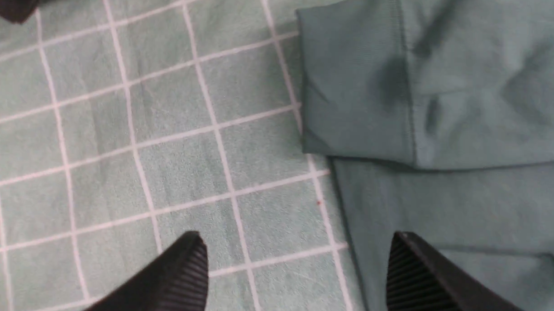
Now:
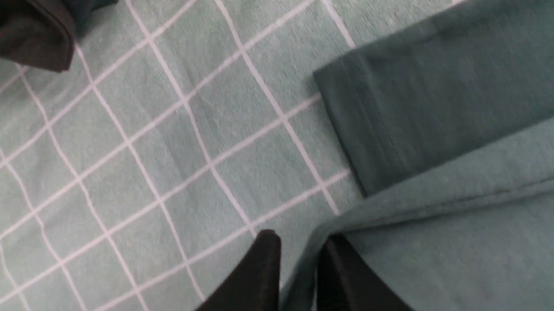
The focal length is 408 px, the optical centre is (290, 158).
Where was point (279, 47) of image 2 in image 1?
[227, 69]
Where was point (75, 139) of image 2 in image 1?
[0, 87]
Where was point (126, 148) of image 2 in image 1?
[52, 110]
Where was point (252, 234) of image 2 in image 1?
[153, 222]
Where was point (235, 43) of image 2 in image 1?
[191, 53]
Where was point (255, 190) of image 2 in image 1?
[168, 181]
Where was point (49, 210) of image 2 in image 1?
out of view
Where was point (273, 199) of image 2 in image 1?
[182, 192]
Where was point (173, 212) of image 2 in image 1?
[76, 180]
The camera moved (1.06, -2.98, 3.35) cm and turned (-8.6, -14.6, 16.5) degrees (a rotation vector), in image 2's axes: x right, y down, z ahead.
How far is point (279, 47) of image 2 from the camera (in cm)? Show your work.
In image 1: (227, 69)
Lens distortion: small
Corrected for the turn = (227, 69) rotated by (8.6, 14.6, -16.5) degrees = (298, 12)
Parallax in y = 12 - 47 = -35 px
Pixels from centre = 12 - 158 = -146 px
Depth = (focal length · move down - pixels from centre · move ahead) / parallax = (408 · (-2.98) - (-146) · 3.35) / (-35) = (-1215.84 - (-489.1)) / (-35) = -726.74 / (-35) = 20.8 cm
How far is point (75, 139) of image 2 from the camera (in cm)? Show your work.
In image 1: (0, 87)
Lens distortion: small
Corrected for the turn = (0, 87) rotated by (8.6, 14.6, -16.5) degrees = (115, 100)
Parallax in x = 115 - 75 = 40 px
Pixels from centre = 115 - 290 = -175 px
Depth = (focal length · move right - pixels from centre · move ahead) / parallax = (408 · 1.06 - (-175) · 3.35) / 40 = (432.48 - (-586.25)) / 40 = 1018.73 / 40 = 25.5 cm
